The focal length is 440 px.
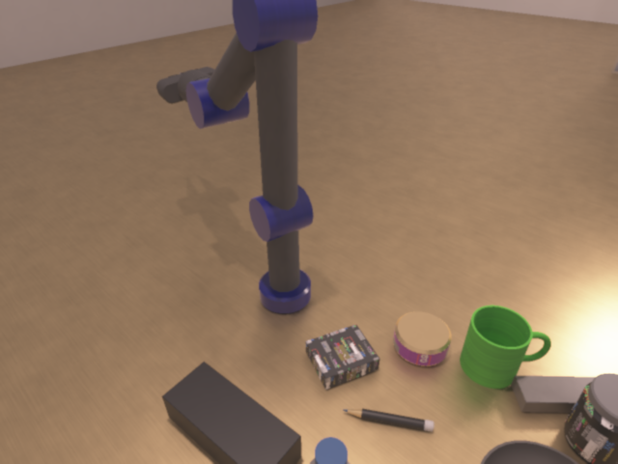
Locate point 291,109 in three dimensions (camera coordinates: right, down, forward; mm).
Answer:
(-23, -156, 563)

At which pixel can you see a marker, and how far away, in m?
[392,419], 0.580 m

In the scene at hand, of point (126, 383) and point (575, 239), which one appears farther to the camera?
point (575, 239)

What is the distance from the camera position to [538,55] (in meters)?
2.102

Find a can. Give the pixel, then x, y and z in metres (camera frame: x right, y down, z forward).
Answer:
(422, 338), at (0.170, 0.160, 0.660)

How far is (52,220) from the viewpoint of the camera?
989 mm

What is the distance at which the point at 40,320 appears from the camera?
0.744 meters

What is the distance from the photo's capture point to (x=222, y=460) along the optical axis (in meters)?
0.529

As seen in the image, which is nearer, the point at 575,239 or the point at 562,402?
the point at 562,402

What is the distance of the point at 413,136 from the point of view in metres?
1.346

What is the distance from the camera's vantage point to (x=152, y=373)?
2.150 feet

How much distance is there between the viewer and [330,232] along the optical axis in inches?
37.14

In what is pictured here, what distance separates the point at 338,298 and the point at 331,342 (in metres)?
0.127

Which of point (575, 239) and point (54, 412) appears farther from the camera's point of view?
point (575, 239)

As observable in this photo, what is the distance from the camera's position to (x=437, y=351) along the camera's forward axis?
0.643 m

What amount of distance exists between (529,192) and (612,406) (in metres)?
0.668

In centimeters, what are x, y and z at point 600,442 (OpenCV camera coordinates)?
(34.1, 24.6, 51.5)

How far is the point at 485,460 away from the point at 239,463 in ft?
0.922

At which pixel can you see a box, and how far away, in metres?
(342, 356), 0.645 metres

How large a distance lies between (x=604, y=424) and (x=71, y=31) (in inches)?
99.85
